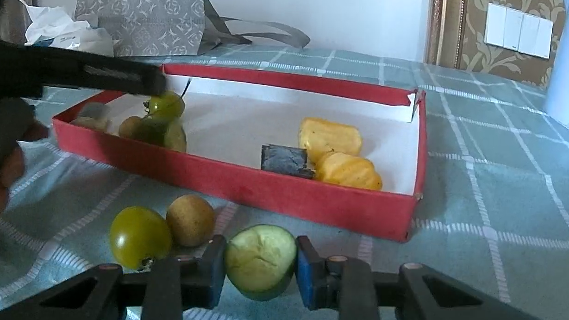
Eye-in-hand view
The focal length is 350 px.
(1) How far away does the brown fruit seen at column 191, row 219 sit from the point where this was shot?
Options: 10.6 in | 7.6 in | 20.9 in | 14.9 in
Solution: 7.6 in
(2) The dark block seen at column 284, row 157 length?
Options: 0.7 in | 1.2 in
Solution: 1.2 in
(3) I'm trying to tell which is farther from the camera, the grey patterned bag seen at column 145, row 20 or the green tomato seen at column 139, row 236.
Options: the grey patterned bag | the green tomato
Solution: the grey patterned bag
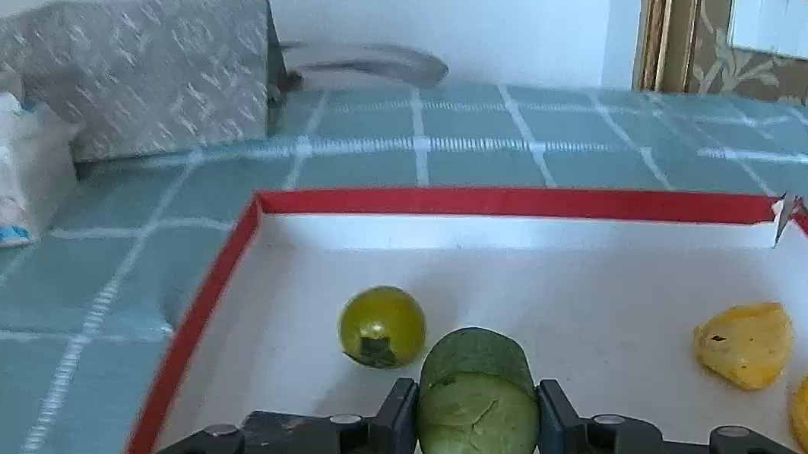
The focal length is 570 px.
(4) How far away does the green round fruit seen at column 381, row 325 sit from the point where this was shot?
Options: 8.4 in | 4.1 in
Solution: 8.4 in
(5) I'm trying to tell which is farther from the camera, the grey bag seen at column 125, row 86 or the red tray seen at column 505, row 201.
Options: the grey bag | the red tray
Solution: the grey bag
